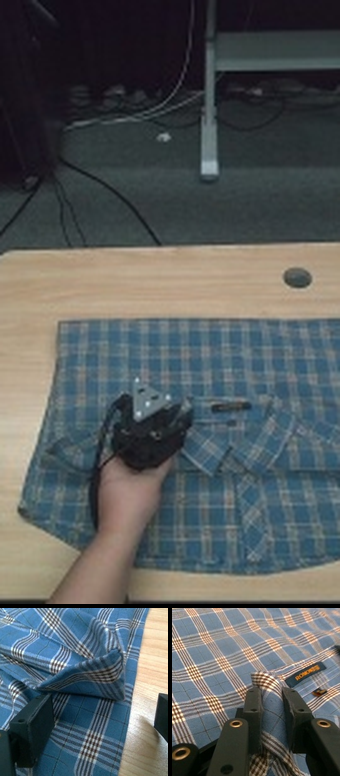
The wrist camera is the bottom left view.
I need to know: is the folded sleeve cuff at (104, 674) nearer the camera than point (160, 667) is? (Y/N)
Y
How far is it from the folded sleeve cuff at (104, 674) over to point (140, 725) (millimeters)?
55
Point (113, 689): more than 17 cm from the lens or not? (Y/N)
N
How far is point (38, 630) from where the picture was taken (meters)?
0.149
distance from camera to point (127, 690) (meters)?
0.117
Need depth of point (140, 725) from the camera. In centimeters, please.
10.4
